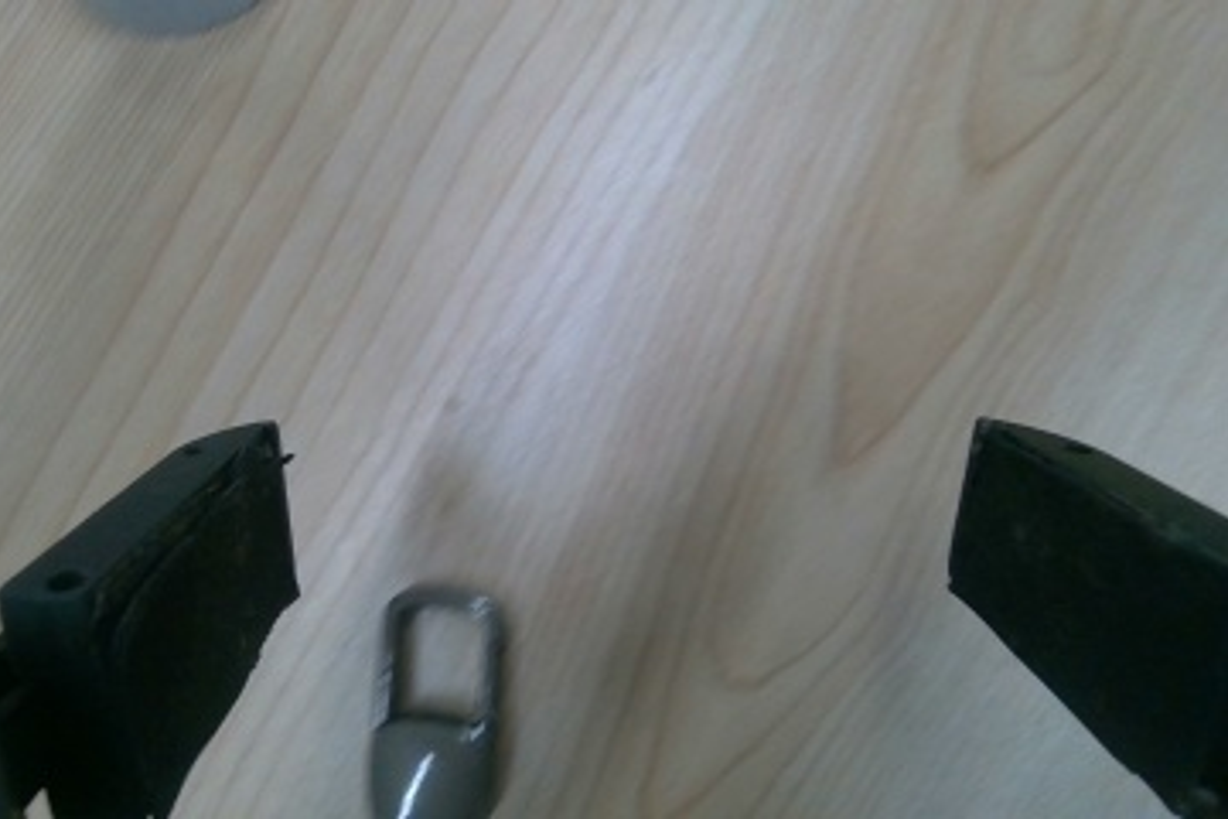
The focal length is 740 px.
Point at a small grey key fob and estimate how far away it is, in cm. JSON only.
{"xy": [434, 752], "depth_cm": 12.7}
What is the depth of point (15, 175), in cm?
15.0
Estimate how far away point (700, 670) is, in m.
0.127
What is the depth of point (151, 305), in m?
0.144
